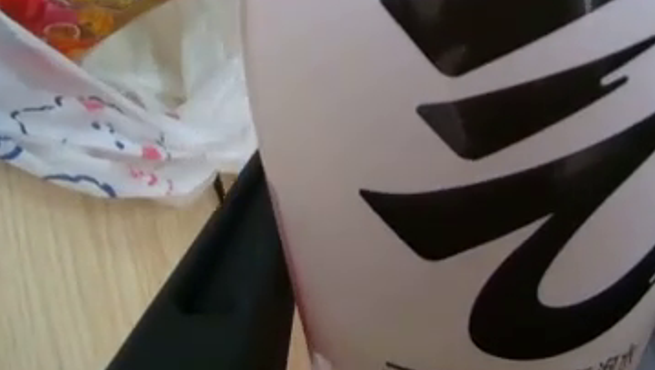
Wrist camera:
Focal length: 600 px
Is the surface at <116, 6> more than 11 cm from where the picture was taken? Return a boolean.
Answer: True
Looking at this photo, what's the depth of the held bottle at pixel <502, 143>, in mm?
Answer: Roughly 62 mm.
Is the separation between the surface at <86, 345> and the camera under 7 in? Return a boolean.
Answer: False
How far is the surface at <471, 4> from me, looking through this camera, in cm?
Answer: Roughly 5.6 cm.
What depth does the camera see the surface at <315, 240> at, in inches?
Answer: Roughly 3.1 in.
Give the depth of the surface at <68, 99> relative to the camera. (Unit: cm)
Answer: Roughly 26.2 cm.
